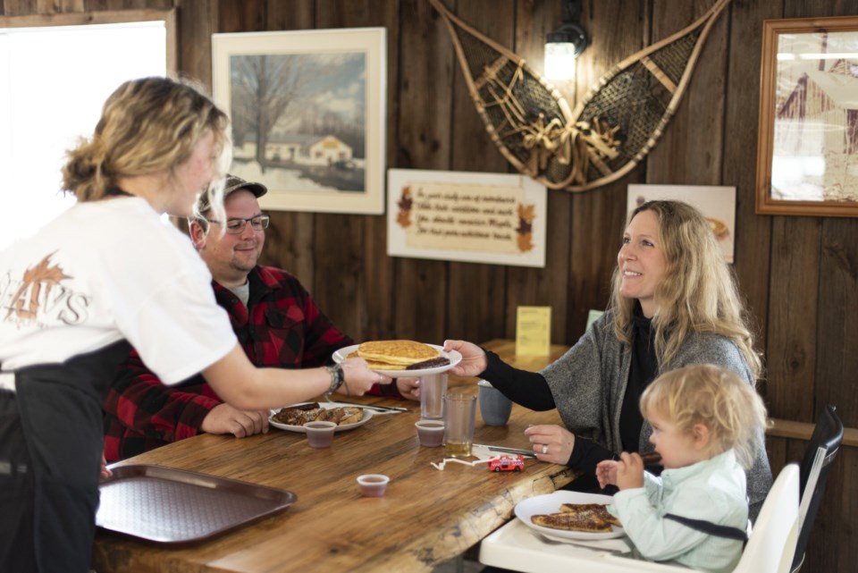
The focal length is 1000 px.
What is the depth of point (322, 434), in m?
2.178
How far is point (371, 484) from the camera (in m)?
1.850
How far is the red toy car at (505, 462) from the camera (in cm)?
205.3
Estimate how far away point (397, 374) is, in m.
2.212
